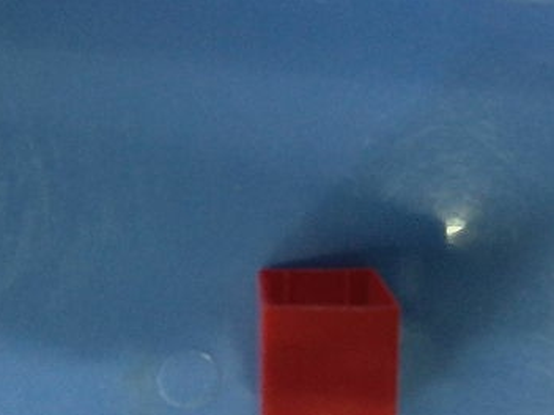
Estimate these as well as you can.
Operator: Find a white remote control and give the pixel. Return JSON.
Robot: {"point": null}
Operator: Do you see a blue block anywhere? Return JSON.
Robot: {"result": false}
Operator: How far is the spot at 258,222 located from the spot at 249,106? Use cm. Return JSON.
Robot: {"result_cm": 3.1}
